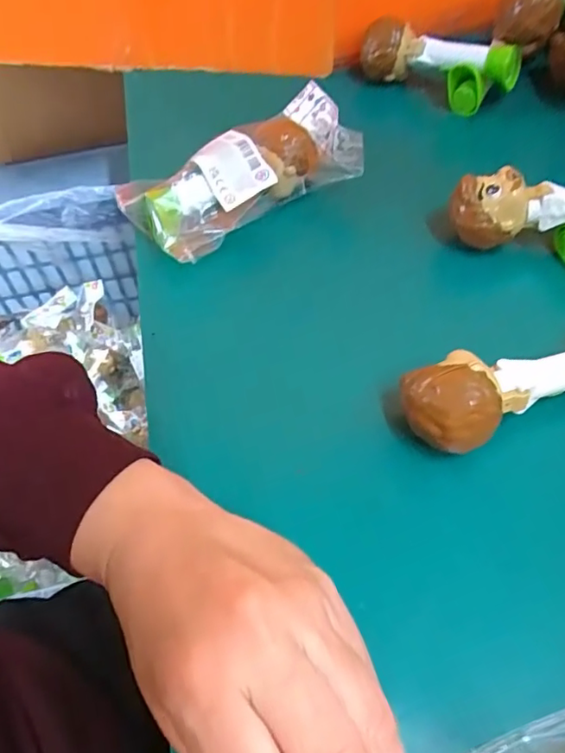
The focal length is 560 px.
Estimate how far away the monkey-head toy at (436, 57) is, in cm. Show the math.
Edges: (359, 52), (513, 86)
Real span ≈ 12.2 cm
Span in pixels = sqrt((513 - 359)^2 + (86 - 52)^2) = 158 px
Distance from the camera = focal length * real span / span in pixels = 560 * 12.2 / 158 = 43.2 cm
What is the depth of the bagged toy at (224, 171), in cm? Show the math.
Edges: (132, 224), (338, 110)
Real span ≈ 15.7 cm
Span in pixels = sqrt((338 - 132)^2 + (224 - 110)^2) = 235 px
Distance from the camera = focal length * real span / span in pixels = 560 * 15.7 / 235 = 37.4 cm
